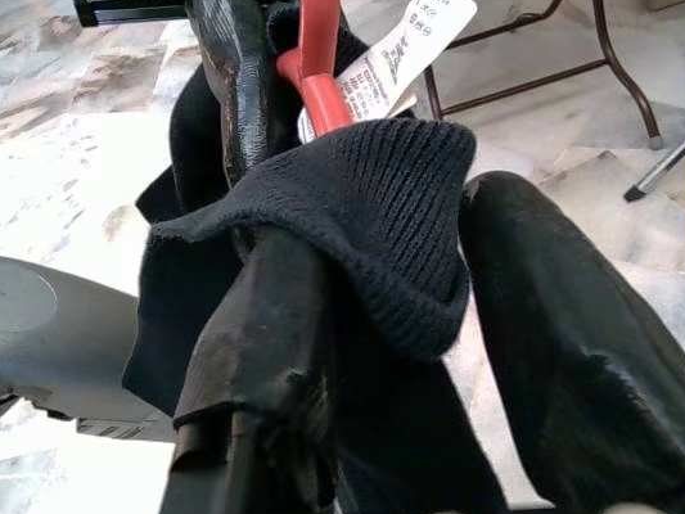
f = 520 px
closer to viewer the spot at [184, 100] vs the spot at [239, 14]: The spot at [239, 14].
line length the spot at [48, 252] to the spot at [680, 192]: 138 cm.
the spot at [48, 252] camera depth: 125 cm.
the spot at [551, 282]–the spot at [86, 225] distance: 139 cm.
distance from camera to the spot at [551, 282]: 6 cm.
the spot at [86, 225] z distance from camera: 129 cm.
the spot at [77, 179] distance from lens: 141 cm.
